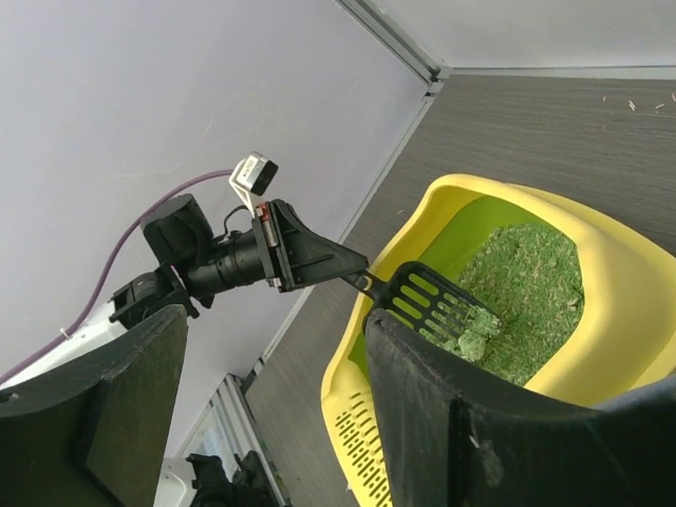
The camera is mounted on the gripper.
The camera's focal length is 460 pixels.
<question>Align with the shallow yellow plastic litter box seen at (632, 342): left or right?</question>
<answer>Relative to the end effector, the shallow yellow plastic litter box seen at (632, 342) falls on the right.</answer>
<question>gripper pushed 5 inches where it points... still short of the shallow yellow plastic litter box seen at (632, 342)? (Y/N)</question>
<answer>N</answer>
